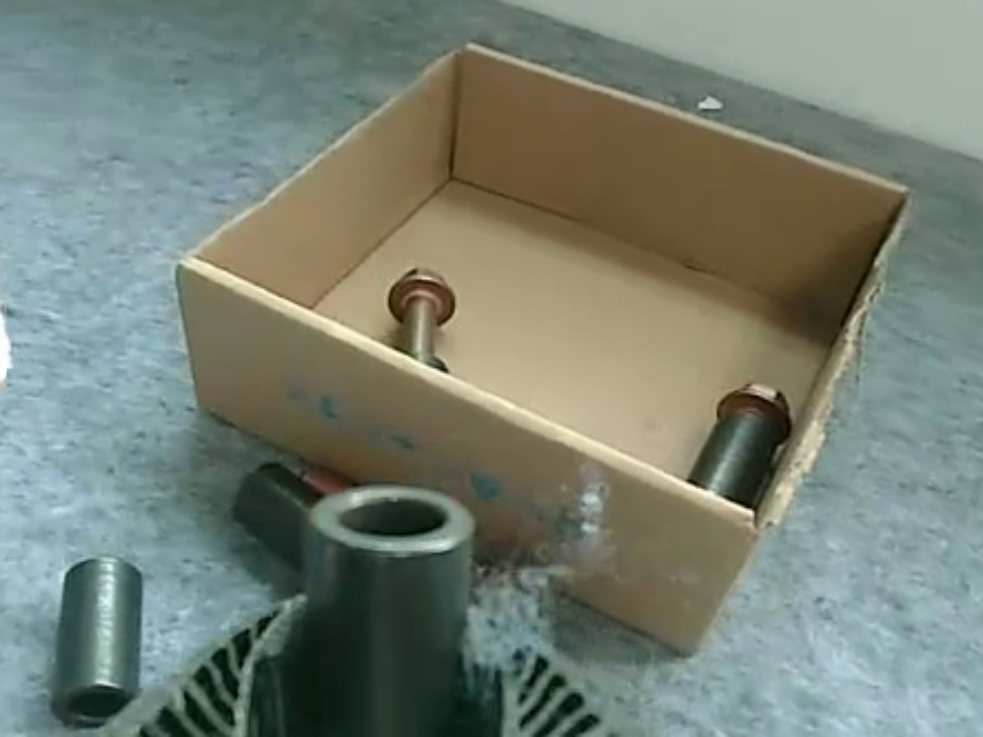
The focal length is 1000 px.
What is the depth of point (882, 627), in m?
0.253
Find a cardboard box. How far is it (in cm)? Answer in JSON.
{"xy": [644, 260], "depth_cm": 35.1}
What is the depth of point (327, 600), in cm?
10.8
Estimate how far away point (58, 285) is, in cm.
32.9
